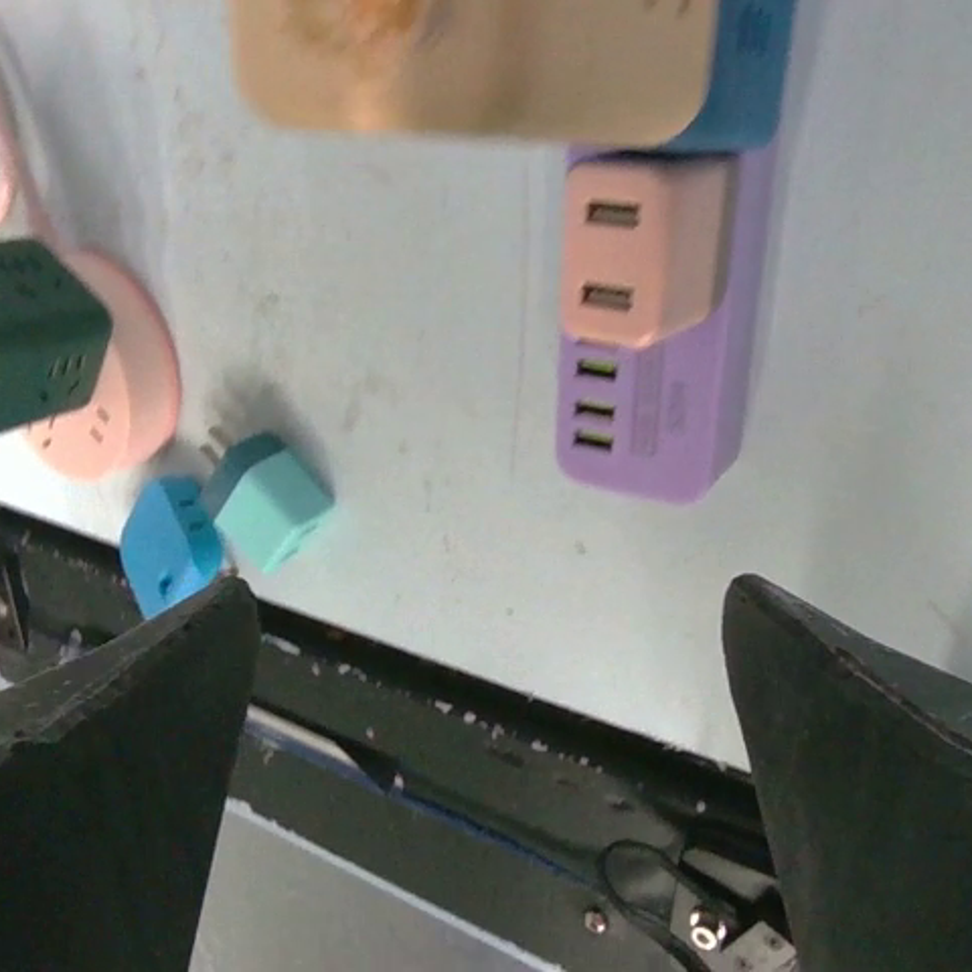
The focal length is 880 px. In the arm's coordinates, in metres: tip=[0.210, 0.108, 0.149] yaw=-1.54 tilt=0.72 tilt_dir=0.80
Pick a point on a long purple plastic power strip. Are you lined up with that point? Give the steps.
Long purple plastic power strip: pixel (677, 389)
Where the gripper would land, going straight down: (708, 415)
Gap right in the picture ≈ -0.010 m
Gap up in the picture ≈ 0.005 m
Picture right, in the arm's axes = (cos(yaw), sin(yaw)) = (cos(-1.54), sin(-1.54)) = (0.031, -1.000)
Picture up, in the arm's axes = (-sin(yaw), cos(yaw)) = (1.000, 0.031)
Move = gap right · picture right + gap up · picture up = -0.010 · (0.031, -1.000) + 0.005 · (1.000, 0.031) = (0.005, 0.010) m
Target = tip + move = (0.210, 0.108) + (0.005, 0.010) = (0.215, 0.118) m
Length of the move = √(0.005² + 0.010²) = 0.011 m
Lined up (within 0.02 m)? 0.011 < 0.02, so yes
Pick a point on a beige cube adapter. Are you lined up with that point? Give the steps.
Beige cube adapter: pixel (535, 69)
Where the gripper would land, going straight down: (708, 415)
Gap right in the picture ≈ -0.003 m
Gap up in the picture ≈ 0.082 m
Picture right, in the arm's axes = (cos(yaw), sin(yaw)) = (cos(-1.54), sin(-1.54)) = (0.031, -1.000)
Picture up, in the arm's axes = (-sin(yaw), cos(yaw)) = (1.000, 0.031)
Move = gap right · picture right + gap up · picture up = -0.003 · (0.031, -1.000) + 0.082 · (1.000, 0.031) = (0.082, 0.006) m
Target = tip + move = (0.210, 0.108) + (0.082, 0.006) = (0.292, 0.114) m
Length of the move = √(0.082² + 0.006²) = 0.082 m
Lined up (within 0.02 m)? 0.082 ≥ 0.02, so no
